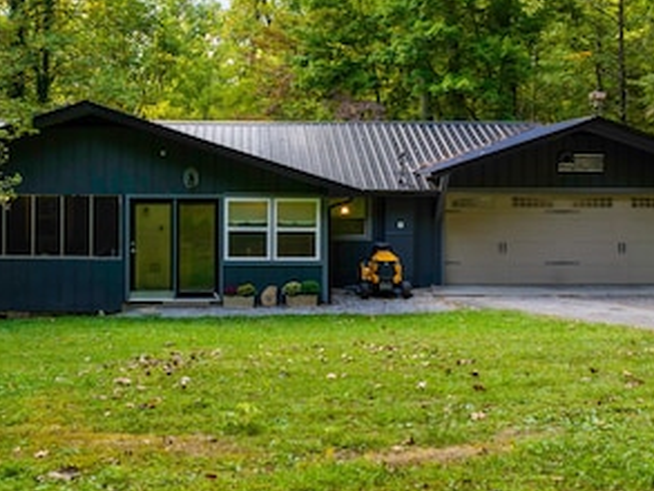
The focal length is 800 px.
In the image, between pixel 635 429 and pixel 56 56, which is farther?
pixel 56 56

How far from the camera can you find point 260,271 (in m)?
14.5

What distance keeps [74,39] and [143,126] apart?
8669 mm

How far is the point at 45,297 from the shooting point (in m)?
13.6

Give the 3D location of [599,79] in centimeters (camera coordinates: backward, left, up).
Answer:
(-2602, -868, 538)

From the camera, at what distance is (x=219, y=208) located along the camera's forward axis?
14.5 metres

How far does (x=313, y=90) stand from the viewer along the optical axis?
945 inches

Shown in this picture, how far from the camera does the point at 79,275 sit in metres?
13.7

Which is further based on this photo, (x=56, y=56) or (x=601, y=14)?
(x=601, y=14)

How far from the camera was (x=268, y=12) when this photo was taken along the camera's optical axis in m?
27.7

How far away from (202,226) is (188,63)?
43.5 ft

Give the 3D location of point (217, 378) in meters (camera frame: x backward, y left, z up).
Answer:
(-7.28, 1.01, -1.19)

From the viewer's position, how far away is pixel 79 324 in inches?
473

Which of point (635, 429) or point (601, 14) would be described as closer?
point (635, 429)

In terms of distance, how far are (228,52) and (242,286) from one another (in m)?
15.7

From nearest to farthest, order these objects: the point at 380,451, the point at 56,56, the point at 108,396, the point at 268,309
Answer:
the point at 380,451, the point at 108,396, the point at 268,309, the point at 56,56

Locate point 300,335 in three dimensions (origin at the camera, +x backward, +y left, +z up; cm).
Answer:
(-1048, 37, -116)

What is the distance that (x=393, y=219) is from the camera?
16.6 m

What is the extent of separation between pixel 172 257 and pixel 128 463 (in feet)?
33.3

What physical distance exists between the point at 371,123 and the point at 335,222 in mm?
3992

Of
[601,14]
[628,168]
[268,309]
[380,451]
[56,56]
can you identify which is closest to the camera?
[380,451]

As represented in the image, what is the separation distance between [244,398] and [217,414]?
0.55m

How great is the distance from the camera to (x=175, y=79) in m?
26.1
